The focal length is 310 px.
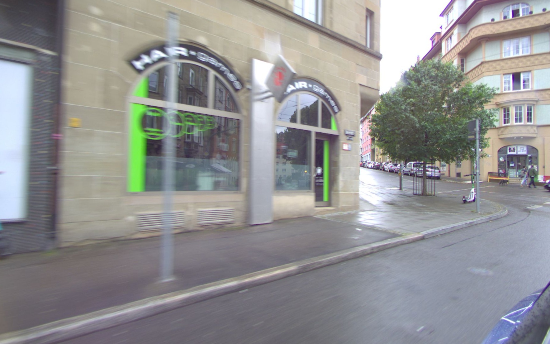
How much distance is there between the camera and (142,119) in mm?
11253

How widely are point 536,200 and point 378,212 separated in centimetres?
1104

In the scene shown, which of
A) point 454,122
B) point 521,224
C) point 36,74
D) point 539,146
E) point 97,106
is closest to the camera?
point 36,74

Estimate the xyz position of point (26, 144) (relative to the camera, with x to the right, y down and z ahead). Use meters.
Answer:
(-3.89, -0.41, 4.68)

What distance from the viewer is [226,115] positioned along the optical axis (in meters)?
6.97

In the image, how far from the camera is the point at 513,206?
41.6ft

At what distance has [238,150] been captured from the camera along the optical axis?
294 inches

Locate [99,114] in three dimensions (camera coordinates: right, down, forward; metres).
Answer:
(-3.11, -0.98, 5.34)

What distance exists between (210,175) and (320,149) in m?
4.30

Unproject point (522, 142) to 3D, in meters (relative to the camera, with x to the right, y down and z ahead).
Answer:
(23.00, -2.62, 29.57)

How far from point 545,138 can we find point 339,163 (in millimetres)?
29429

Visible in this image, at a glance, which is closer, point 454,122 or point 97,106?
point 97,106

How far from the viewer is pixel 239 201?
7.19 meters

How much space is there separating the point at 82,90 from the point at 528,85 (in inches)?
1615

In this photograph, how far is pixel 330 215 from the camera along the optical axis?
868 centimetres

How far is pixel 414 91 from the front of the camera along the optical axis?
15.7 m

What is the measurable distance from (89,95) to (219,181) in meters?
2.98

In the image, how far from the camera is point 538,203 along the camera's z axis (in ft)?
46.2

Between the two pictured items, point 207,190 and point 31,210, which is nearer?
point 31,210

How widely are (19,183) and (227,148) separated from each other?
12.6ft

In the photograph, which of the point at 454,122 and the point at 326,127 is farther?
the point at 454,122

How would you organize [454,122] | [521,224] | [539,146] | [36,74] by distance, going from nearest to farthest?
[36,74] < [521,224] < [454,122] < [539,146]

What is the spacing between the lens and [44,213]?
4802mm
